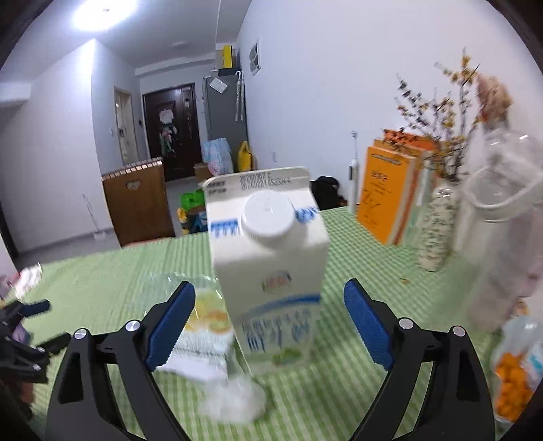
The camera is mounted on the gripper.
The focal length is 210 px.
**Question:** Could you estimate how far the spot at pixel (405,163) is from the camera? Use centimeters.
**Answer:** 35.9 cm

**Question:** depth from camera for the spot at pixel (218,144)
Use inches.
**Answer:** 91.3 in

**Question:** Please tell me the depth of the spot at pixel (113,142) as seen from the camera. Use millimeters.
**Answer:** 2228 mm

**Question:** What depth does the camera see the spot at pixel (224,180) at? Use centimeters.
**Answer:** 12.0 cm

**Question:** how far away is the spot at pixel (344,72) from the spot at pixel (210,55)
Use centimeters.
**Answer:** 407.7 cm

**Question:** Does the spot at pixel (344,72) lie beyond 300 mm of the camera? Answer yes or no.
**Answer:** yes

